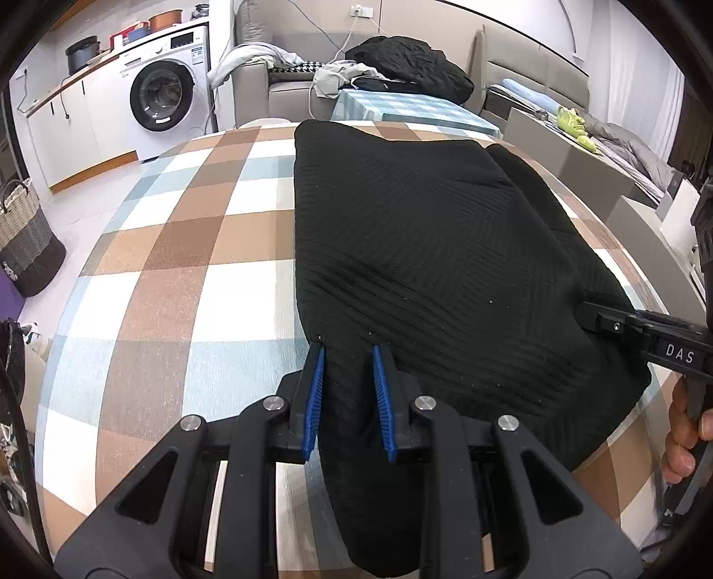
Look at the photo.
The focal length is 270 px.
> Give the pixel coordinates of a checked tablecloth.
(178, 267)
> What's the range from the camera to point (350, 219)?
20.1 cm
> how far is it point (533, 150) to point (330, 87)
110.1 cm
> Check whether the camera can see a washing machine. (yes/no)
yes
